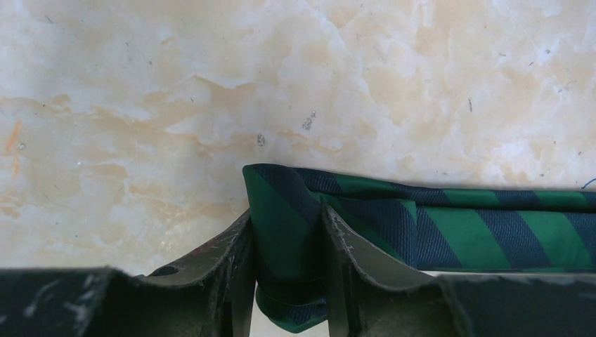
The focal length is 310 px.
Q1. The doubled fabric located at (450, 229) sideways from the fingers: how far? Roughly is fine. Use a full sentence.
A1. Seen from the wrist camera, the doubled fabric located at (450, 229) is offset from the fingertips by 8 cm to the right.

